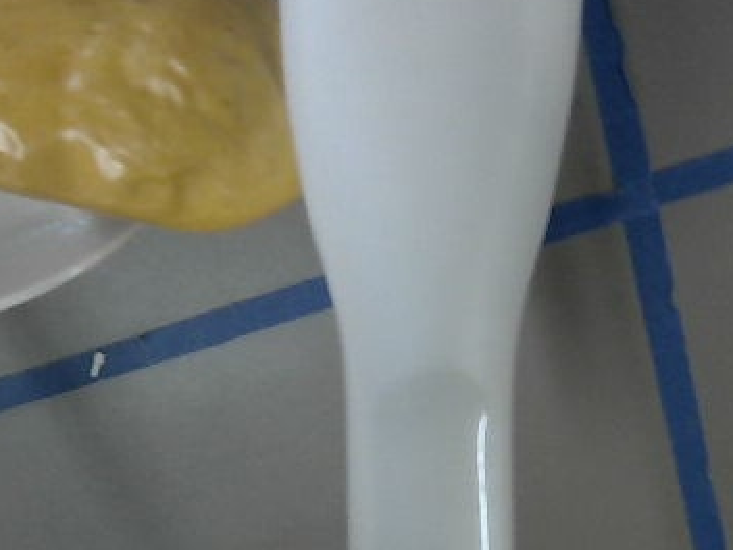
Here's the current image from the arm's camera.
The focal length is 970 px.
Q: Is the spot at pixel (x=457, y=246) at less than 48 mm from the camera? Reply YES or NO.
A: NO
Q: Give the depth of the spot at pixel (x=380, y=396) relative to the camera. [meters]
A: Approximately 0.12 m
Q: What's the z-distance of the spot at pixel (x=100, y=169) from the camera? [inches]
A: Approximately 8 in
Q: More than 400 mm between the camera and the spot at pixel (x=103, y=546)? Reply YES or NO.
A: NO
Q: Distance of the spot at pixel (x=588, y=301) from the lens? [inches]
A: Approximately 11 in
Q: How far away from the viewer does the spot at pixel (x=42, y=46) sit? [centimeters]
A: Approximately 20 cm
